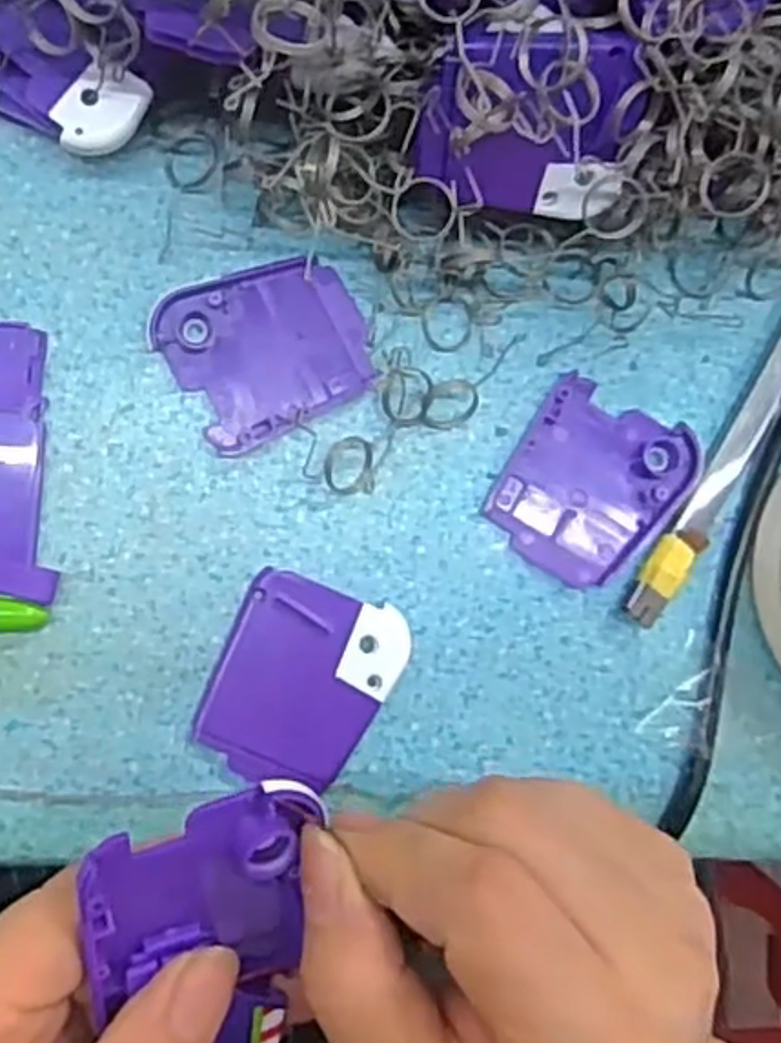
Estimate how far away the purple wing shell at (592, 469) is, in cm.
32.9
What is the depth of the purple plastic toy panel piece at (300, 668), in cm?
31.3
